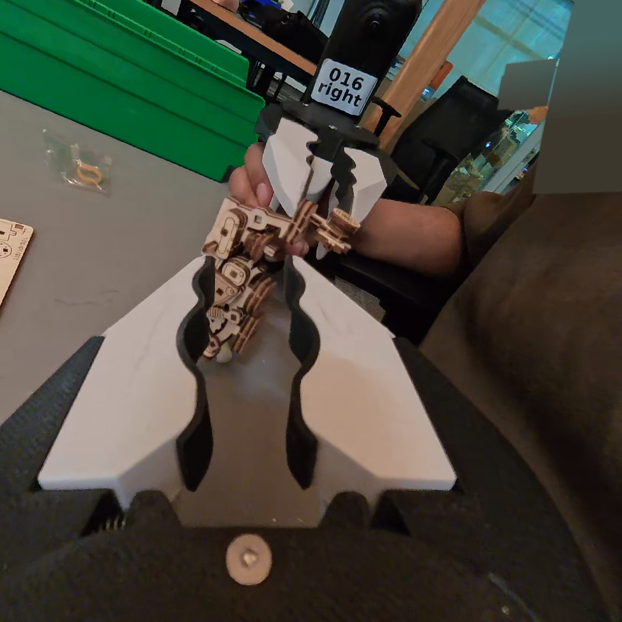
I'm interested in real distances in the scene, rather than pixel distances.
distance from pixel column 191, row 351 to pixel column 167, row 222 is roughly 253 millimeters
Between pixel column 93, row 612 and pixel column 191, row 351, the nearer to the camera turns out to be pixel column 93, row 612.
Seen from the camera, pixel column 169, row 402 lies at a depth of 74 millimeters.
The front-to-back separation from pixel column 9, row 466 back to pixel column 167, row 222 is 251 millimeters.
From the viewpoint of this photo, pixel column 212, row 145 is 390 millimeters away.
